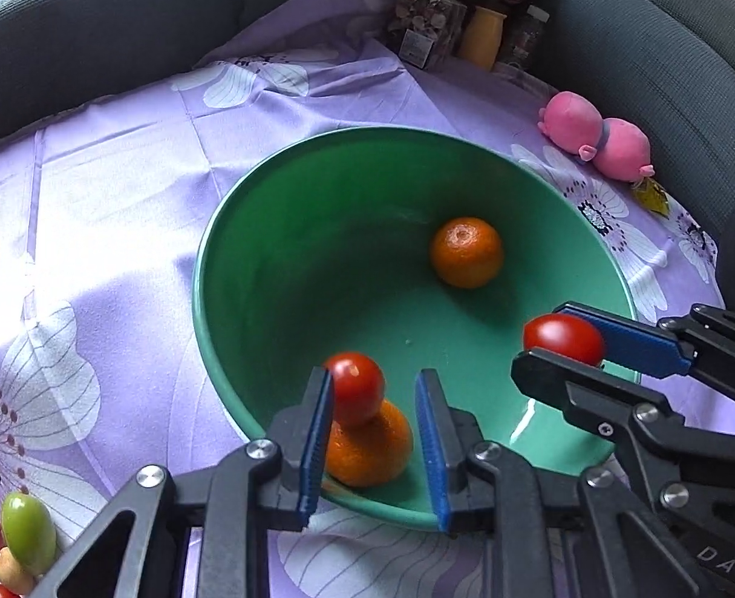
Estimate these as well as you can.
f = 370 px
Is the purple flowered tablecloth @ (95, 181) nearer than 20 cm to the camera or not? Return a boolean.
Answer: false
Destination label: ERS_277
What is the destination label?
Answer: ERS_277
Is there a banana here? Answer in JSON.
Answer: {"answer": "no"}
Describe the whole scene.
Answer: A large green bowl holding orange citrus fruits sits on a purple cloth with white flowers. Black gripper fingers with blue pads reach in from the bottom and right, and the gripper on the right holds a small red tomato-like fruit. A pink plush toy and a few small containers are in the background.
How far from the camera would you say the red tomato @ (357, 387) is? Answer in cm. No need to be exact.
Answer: 13 cm
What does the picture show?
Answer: Robot grippers are working over a round container with small fruits in it, set on a flowered cloth.
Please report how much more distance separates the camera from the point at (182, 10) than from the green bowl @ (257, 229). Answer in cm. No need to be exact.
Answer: 15 cm
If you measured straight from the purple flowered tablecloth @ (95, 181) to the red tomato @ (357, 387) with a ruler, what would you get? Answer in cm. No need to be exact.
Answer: 29 cm
